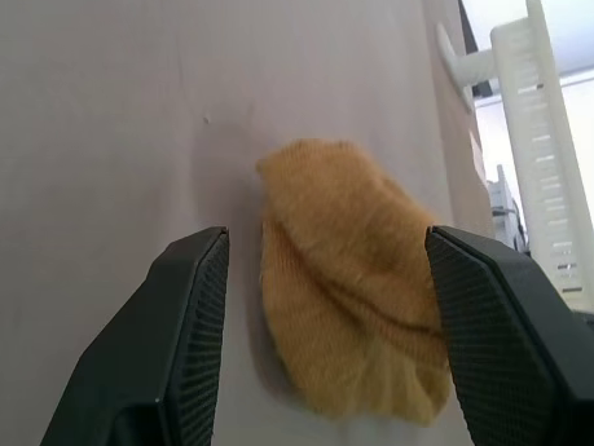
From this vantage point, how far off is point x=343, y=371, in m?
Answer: 0.141 metres.
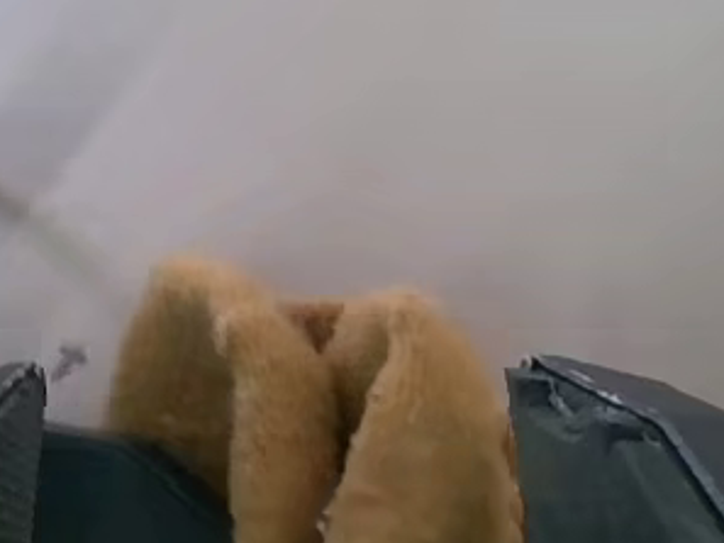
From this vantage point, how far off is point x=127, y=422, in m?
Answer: 0.143 metres.
